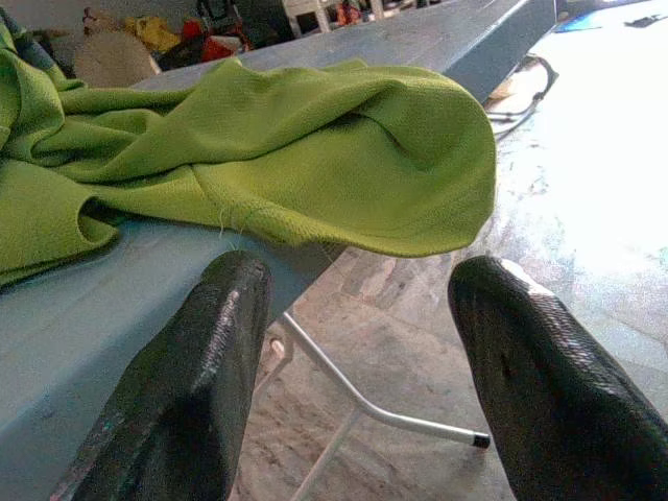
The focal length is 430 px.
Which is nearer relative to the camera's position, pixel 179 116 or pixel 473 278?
pixel 473 278

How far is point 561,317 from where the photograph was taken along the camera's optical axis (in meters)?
0.069

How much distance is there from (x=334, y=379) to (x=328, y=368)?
2.3cm

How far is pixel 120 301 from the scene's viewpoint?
0.123 meters

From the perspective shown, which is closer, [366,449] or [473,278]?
[473,278]

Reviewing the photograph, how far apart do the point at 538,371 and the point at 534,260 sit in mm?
1121

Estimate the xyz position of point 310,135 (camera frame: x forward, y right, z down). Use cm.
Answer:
(17.3, -1.2, -4.8)

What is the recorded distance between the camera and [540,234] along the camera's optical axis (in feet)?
3.800

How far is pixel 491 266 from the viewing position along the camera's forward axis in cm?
9.0

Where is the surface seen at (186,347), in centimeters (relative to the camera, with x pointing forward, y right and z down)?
(6.3, -2.3, 1.4)

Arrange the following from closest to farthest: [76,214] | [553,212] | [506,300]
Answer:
[506,300] < [76,214] < [553,212]

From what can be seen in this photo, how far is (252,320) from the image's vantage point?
0.087m

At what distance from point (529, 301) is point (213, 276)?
0.061 m

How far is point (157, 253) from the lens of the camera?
14.2 centimetres

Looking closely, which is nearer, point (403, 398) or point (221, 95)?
point (221, 95)

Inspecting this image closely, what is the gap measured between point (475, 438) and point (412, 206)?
0.735m

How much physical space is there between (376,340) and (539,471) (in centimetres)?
98.8

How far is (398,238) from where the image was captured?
159mm

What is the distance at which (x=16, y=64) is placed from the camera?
0.623 ft

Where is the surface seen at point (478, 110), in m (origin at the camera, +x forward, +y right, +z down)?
(0.177, 0.058, -0.060)

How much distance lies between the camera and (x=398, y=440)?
0.833 metres

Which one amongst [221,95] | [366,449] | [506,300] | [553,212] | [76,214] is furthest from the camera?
[553,212]

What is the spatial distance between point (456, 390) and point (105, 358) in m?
0.860
